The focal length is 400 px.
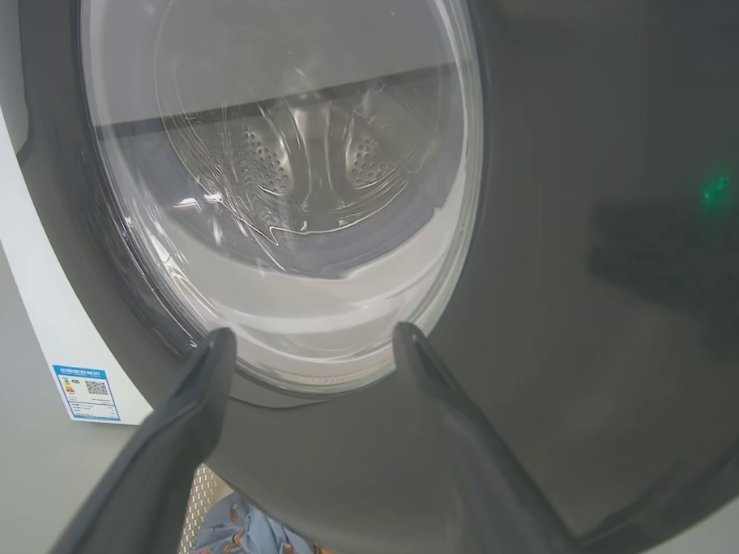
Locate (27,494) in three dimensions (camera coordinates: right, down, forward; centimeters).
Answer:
(-42.5, 27.4, 44.4)

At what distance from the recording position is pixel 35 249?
0.363m

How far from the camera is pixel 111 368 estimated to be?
1.507ft

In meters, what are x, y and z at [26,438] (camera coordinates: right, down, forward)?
(-0.474, 0.226, 0.495)

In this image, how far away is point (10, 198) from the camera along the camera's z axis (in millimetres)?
332

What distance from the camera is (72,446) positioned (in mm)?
504

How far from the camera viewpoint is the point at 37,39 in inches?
9.60

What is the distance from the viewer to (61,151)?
285 mm

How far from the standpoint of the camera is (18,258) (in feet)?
1.206

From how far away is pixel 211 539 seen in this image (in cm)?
41.7

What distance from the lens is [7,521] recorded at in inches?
16.34

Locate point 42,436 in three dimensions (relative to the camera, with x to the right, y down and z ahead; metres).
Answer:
(-0.456, 0.226, 0.504)
